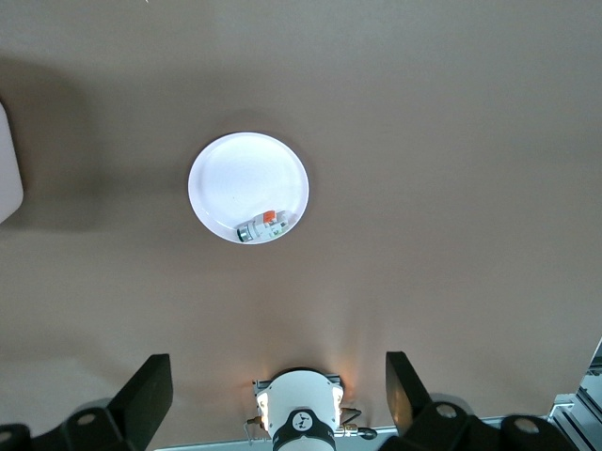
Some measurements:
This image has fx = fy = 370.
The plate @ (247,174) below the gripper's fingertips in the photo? No.
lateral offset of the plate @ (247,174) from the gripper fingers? Left 71 mm.
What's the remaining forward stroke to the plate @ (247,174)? 416 mm.
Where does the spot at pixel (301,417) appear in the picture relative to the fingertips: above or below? Below.
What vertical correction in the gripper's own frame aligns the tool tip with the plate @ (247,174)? Up 94 mm.
